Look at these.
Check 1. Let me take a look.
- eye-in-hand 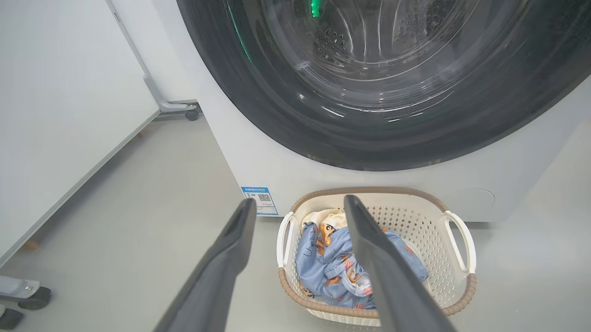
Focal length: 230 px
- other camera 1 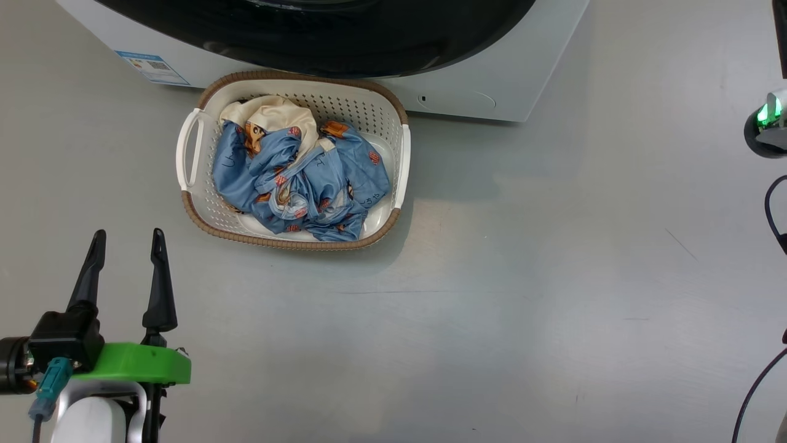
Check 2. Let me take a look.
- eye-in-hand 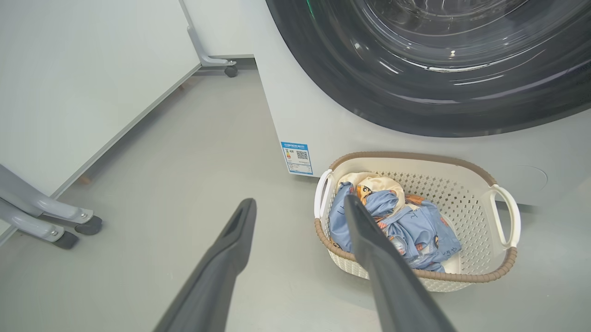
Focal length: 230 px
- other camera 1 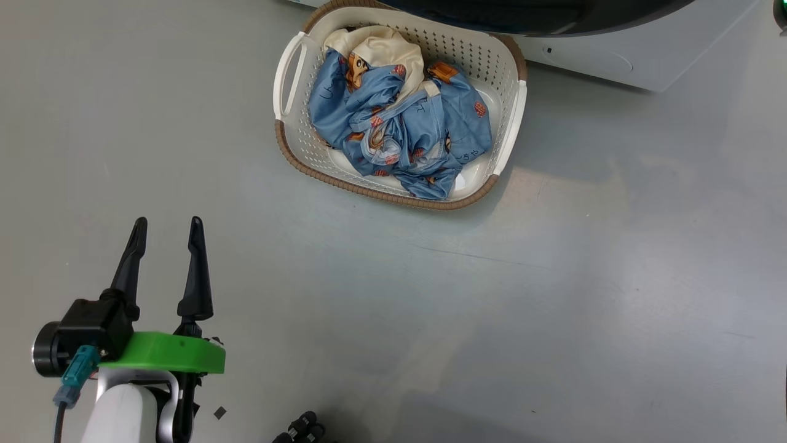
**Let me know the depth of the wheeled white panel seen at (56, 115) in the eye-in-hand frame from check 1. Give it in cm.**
68.7 cm

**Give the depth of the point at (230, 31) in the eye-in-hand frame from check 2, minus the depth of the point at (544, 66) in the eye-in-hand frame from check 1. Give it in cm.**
75.8 cm

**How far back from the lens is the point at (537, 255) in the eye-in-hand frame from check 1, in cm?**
45.0 cm

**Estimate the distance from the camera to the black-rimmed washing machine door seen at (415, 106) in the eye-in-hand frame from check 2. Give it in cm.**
33.7 cm

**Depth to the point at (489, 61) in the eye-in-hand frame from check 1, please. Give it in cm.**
27.0 cm

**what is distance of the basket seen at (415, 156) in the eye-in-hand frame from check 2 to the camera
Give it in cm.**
43.9 cm

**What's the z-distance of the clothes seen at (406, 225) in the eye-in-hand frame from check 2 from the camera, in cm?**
40.8 cm

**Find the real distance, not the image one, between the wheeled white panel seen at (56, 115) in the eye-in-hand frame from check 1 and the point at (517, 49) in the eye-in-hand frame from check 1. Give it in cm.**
111.6 cm

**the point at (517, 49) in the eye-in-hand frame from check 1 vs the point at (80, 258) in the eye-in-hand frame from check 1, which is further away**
The point at (80, 258) in the eye-in-hand frame from check 1

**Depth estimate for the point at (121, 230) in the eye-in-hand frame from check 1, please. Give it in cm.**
67.0 cm

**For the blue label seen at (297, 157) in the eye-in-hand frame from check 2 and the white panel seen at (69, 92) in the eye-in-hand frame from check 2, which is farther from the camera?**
The white panel

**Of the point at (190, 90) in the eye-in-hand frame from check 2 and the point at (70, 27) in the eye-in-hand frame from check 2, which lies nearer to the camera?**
The point at (70, 27) in the eye-in-hand frame from check 2

